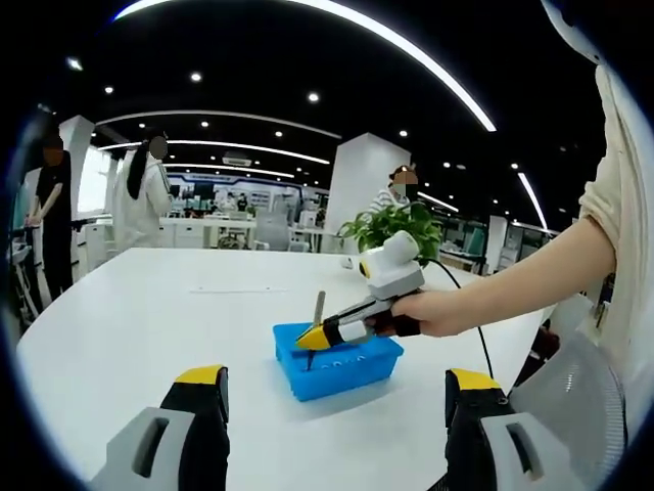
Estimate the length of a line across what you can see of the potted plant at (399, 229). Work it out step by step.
Real size ≈ 35.2 cm
Edges: (354, 218), (440, 239)
Size in the image = √((440 - 354)² + (239 - 218)²) = 89 px
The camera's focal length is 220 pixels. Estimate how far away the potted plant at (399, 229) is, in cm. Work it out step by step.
Depth = focal length · real size / size in the image = 220 · 35.2 / 89 = 87.0 cm
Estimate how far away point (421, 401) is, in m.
0.250
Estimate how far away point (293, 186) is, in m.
4.857
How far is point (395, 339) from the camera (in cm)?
42.8
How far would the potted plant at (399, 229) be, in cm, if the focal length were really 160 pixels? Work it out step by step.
Depth = focal length · real size / size in the image = 160 · 35.2 / 89 = 63.3 cm
